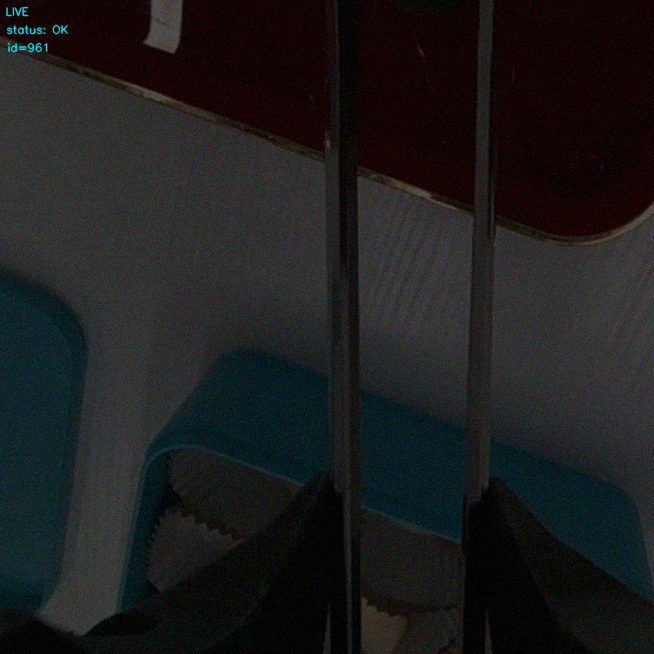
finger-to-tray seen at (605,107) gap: 13 cm
